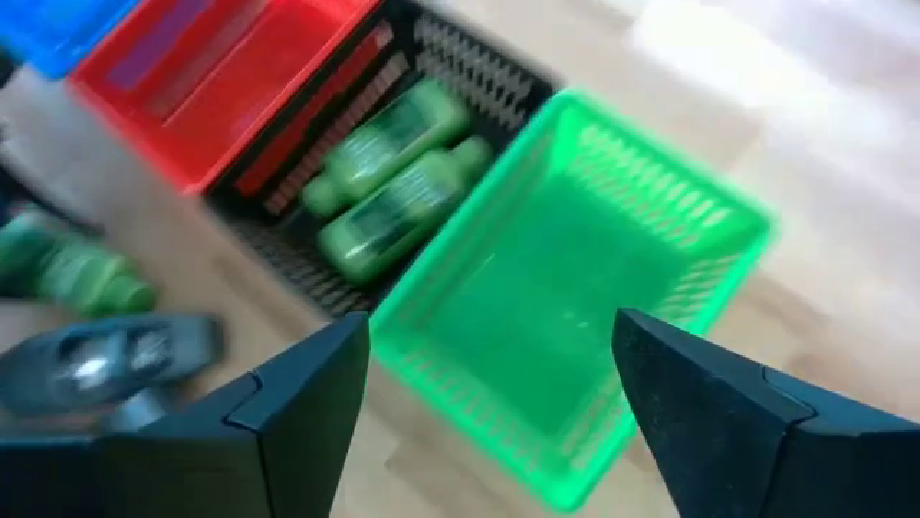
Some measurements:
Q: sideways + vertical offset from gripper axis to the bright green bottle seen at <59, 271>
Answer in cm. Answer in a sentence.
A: The in-plane displacement from the gripper axis to the bright green bottle seen at <59, 271> amounts to 23.3 cm to the left and 4.3 cm down.
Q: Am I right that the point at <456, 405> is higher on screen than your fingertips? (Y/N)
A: N.
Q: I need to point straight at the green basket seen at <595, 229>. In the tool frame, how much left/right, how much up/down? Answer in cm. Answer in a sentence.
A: To line the gripper up with the green basket seen at <595, 229> in its own frame, it should move 6.6 cm to the right and 2.1 cm down.
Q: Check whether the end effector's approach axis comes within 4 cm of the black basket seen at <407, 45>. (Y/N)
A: N
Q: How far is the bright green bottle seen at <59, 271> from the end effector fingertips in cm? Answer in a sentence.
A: It measures 27.8 cm.
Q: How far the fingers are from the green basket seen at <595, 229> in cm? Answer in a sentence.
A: The green basket seen at <595, 229> is 16.6 cm away.
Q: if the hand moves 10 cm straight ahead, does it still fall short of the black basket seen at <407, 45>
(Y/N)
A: Y
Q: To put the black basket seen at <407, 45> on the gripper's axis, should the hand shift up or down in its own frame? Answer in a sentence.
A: For pointing at the black basket seen at <407, 45>, the required vertical shift in the gripper's own frame is up.
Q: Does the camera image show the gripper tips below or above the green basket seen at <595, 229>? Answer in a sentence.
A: The gripper tips appear below the green basket seen at <595, 229> in the camera image.
